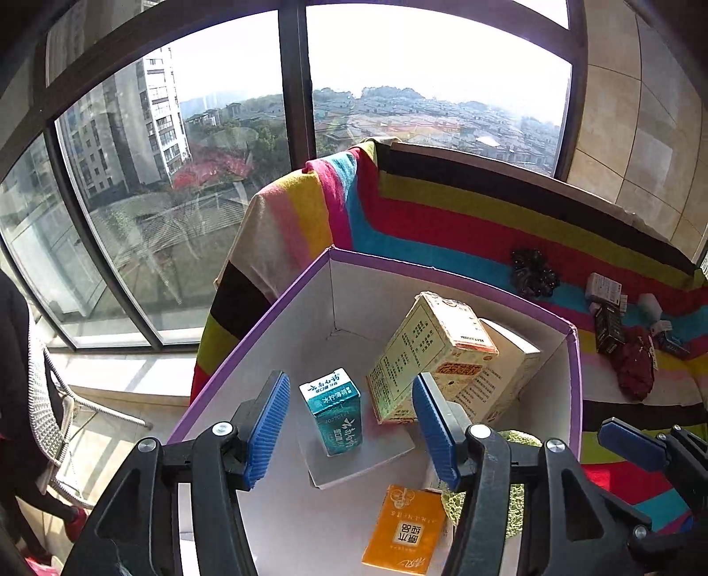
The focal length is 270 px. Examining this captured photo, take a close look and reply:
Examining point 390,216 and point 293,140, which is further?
point 293,140

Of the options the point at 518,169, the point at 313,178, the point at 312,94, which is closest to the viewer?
the point at 313,178

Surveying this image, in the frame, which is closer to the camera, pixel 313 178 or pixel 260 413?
pixel 260 413

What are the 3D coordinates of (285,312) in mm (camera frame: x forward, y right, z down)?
(208, -51, 6)

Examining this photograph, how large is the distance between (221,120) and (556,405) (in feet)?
2.404

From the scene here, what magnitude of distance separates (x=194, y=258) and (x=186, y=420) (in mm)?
705

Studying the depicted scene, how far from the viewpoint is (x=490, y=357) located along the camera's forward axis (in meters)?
0.176

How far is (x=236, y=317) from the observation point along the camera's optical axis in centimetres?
19.8

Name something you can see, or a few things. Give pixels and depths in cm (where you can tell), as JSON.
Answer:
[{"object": "flat white card", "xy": [376, 461], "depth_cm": 20.3}, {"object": "box", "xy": [248, 336], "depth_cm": 17.5}, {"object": "teal carton", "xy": [336, 412]}]

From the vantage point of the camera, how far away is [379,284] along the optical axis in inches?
9.65

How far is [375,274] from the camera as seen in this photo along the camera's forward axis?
0.779 ft

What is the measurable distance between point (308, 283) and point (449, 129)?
580 millimetres

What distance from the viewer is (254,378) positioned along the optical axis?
19.2cm

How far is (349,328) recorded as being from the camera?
304 mm

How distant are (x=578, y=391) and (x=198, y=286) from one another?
3.019ft

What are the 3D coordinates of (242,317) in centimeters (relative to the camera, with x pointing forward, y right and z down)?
(20.1, -8.5, 1.0)

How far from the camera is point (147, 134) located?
1.453 ft

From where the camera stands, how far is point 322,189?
0.256 m
